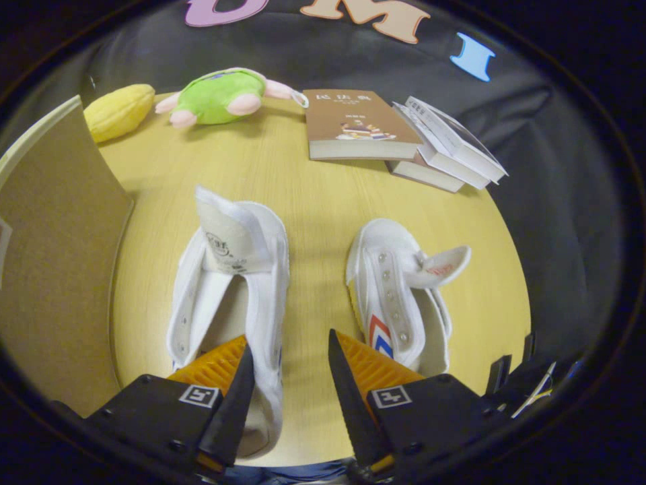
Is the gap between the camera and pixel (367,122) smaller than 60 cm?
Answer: Yes
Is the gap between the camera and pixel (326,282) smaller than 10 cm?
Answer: No
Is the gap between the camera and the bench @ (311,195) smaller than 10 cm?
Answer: No
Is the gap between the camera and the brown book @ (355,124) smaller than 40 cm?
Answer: Yes
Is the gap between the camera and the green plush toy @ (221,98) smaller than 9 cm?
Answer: No
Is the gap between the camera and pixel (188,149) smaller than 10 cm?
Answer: No
